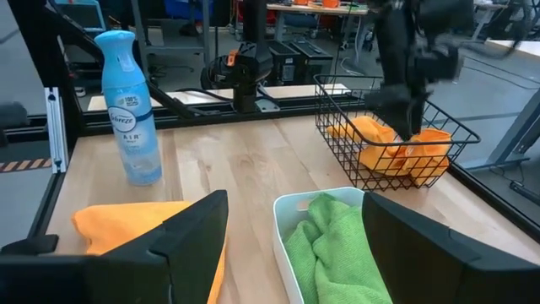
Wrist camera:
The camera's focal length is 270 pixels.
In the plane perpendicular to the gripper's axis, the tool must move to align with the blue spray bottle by 8.0 inches to the left and 0.4 inches up.
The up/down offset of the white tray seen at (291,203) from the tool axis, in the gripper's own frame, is 5.3 inches down.
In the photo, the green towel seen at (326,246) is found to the right of the gripper.
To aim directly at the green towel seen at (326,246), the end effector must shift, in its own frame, down.
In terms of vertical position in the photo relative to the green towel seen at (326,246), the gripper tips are further up.
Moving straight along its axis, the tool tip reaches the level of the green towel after 6.4 inches.
